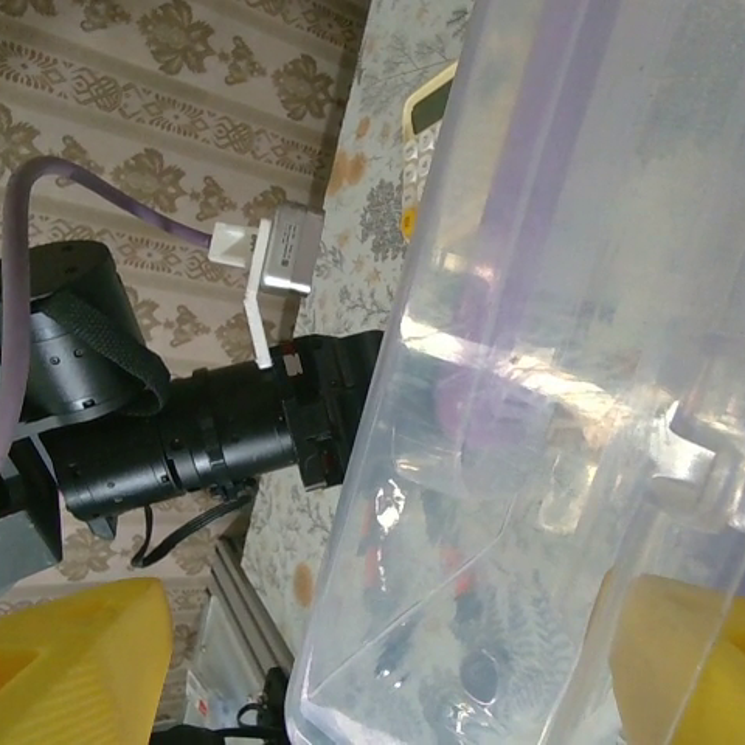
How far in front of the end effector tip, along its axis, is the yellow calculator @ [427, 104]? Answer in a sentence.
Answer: Along the tool axis, the yellow calculator @ [427, 104] sits beyond the tool tip by 41.1 centimetres.
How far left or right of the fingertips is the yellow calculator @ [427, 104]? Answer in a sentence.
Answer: The left/right displacement of the yellow calculator @ [427, 104] relative to the tool tip is 3.8 centimetres to the right.
